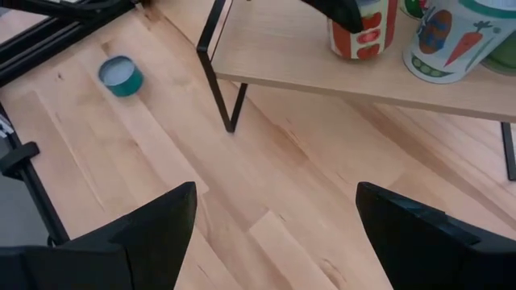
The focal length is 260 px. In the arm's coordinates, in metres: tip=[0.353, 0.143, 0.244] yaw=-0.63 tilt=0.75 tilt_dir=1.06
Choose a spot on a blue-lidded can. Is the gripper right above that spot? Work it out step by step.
Blue-lidded can: pixel (121, 76)
Going straight down, the gripper lands at: (286, 232)
Offset right in the image ≈ -0.267 m
Offset up in the image ≈ 0.249 m
Image right, in the arm's axes = (cos(yaw), sin(yaw)) = (cos(-0.63), sin(-0.63)) = (0.808, -0.589)
Image up, in the arm's axes = (-sin(yaw), cos(yaw)) = (0.589, 0.808)
Move = offset right × image right + offset up × image up = -0.267 × (0.808, -0.589) + 0.249 × (0.589, 0.808) = (-0.069, 0.358) m
Target = tip + move = (0.353, 0.143) + (-0.069, 0.358) = (0.284, 0.501) m
Length of the move = √((-0.069)² + 0.358²) = 0.365 m
Lined up (within 0.02 m)? 0.365 ≥ 0.02, so no
